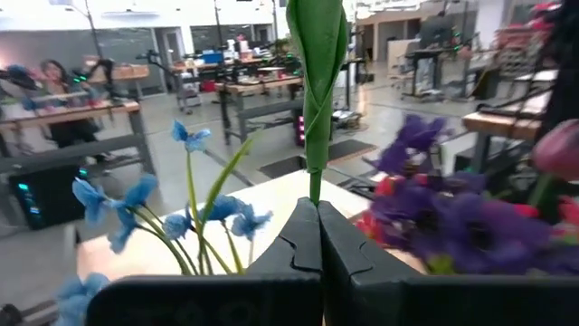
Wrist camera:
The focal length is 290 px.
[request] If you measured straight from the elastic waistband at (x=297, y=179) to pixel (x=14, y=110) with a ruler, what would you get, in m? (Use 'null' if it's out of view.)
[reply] null
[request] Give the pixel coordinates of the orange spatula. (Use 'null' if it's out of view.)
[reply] null
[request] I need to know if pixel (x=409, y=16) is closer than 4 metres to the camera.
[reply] No
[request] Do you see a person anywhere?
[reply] Yes
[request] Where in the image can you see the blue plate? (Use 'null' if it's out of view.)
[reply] null
